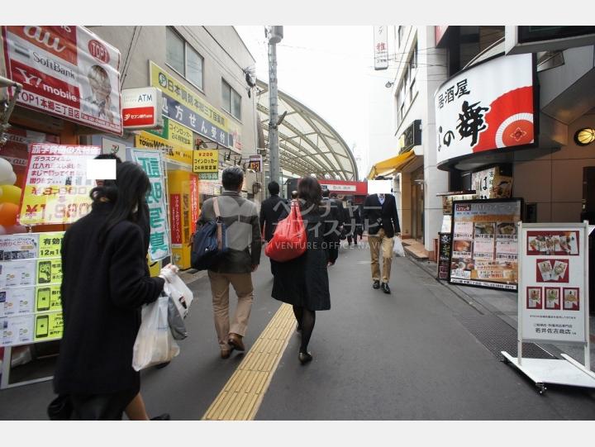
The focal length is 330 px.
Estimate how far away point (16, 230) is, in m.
3.208
